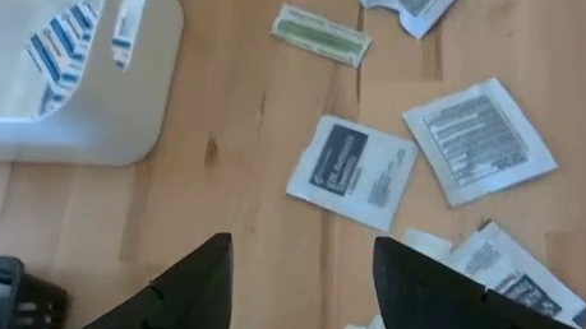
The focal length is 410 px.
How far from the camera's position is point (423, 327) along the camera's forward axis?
79mm

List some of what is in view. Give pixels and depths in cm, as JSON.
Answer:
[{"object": "pale green strip", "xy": [322, 35], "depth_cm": 25.2}, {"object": "white printed square", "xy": [353, 171], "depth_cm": 21.9}]

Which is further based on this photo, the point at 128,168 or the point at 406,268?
the point at 128,168

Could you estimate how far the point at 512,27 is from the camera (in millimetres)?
232

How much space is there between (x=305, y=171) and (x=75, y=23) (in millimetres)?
198

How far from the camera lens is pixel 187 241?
0.740 feet

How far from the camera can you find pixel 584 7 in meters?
0.228

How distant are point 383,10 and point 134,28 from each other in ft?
0.470

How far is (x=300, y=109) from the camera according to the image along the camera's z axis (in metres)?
0.239

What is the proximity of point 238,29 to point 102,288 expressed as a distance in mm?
177

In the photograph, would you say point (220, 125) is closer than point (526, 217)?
No

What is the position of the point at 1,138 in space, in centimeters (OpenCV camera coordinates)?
(-15.0, -1.4, 20.3)

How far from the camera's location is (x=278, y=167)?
0.753 ft

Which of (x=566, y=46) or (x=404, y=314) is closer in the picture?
(x=404, y=314)

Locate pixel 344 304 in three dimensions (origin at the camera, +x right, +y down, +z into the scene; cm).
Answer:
(2.5, 6.8, 20.0)

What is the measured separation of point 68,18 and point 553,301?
1.095 feet

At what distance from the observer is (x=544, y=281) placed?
0.187m

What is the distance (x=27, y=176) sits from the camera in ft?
0.851
